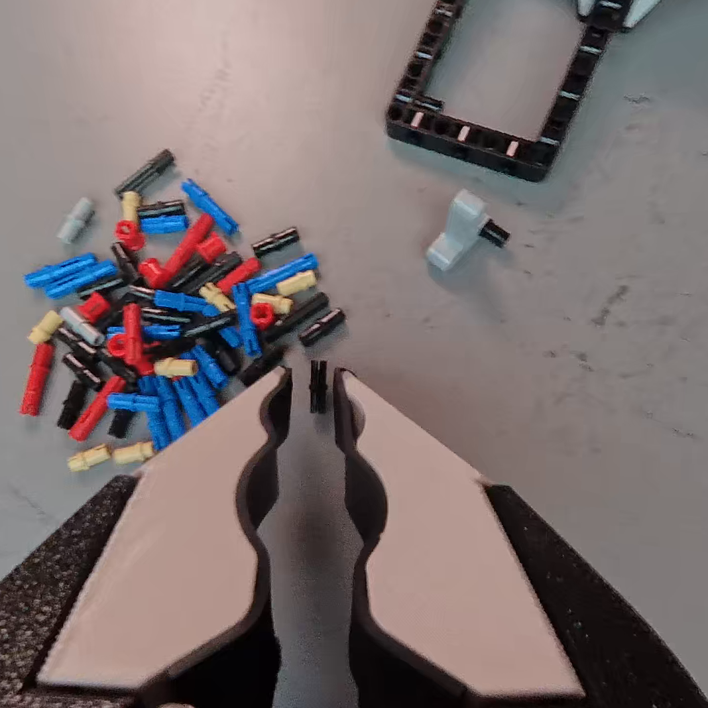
> Is it the case that the surface at column 581, row 164 lies farther from the camera than the small black pin @ column 318, row 386? Yes or no?
Yes
> in the picture how much farther away the surface at column 191, row 221 is than the surface at column 231, row 575
Measure in centimeters.
11.5 cm
> Which one is deeper in the image, the grey angled connector @ column 459, row 234 or the surface at column 183, row 459?
The grey angled connector @ column 459, row 234
> What's the distance to the surface at column 284, row 511 from the camera position? Measure in centimeters.
15.5 cm
